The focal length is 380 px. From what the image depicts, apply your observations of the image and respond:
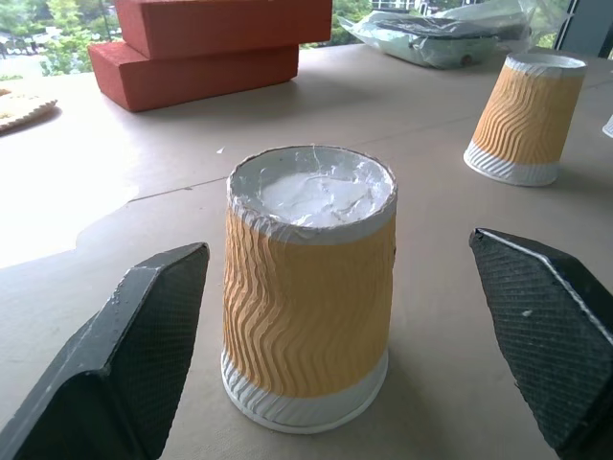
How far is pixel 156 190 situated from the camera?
24.5 centimetres

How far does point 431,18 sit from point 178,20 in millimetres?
441

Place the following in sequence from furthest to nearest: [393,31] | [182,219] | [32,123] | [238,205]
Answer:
[393,31] > [32,123] > [182,219] > [238,205]

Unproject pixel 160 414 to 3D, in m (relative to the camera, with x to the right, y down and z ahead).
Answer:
(-0.027, 0.034, 0.070)

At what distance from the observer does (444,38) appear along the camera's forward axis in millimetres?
543

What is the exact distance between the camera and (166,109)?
0.378m

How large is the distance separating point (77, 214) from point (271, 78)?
0.309 m

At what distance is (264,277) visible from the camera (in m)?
0.112

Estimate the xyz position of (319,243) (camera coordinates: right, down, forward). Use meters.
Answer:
(0.003, 0.004, 0.104)

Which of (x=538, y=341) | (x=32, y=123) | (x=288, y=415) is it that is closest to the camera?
(x=538, y=341)

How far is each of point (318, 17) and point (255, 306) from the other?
0.421 meters

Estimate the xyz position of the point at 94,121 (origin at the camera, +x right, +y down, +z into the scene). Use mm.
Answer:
(-192, -99, 338)

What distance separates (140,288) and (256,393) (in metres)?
0.079

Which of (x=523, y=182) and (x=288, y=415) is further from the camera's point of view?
(x=523, y=182)

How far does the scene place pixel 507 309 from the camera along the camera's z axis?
86 mm

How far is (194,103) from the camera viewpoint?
15.56 inches

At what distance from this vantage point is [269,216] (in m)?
0.105

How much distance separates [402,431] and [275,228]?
0.085 metres

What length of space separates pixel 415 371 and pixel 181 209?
0.160 m

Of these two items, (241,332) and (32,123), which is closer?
(241,332)

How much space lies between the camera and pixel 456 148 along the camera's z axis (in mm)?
325

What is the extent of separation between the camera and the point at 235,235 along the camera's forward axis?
115 millimetres

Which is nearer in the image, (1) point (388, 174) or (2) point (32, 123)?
(1) point (388, 174)
